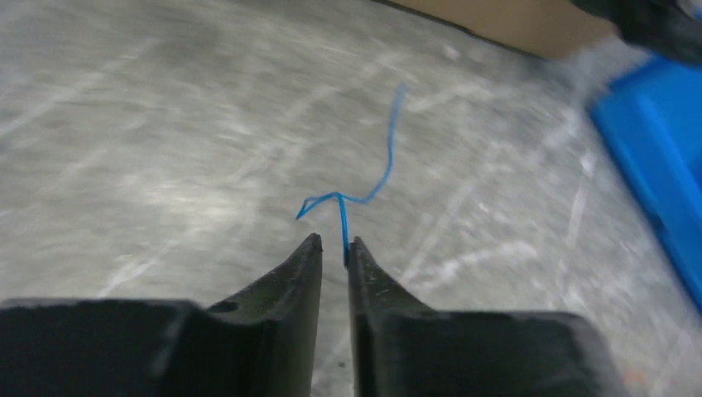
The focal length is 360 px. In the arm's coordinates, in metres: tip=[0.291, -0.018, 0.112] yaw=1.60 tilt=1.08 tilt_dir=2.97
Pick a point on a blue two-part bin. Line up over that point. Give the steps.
Blue two-part bin: at (646, 116)
Going straight down, the gripper lands at: (288, 248)
Error right in the image ≈ 0.289 m
Error up in the image ≈ 0.115 m
Image right, in the arm's axes = (cos(yaw), sin(yaw)) = (cos(1.60), sin(1.60)) = (-0.029, 1.000)
Image up, in the arm's axes = (-sin(yaw), cos(yaw)) = (-1.000, -0.029)
Move = error right × image right + error up × image up = 0.289 × (-0.029, 1.000) + 0.115 × (-1.000, -0.029) = (-0.123, 0.286) m
Goal = tip + move = (0.291, -0.018) + (-0.123, 0.286) = (0.168, 0.268) m
Distance to move = √((-0.123)² + 0.286²) = 0.311 m
Lined up before moving (within 0.02 m)? 0.311 ≥ 0.02, so no
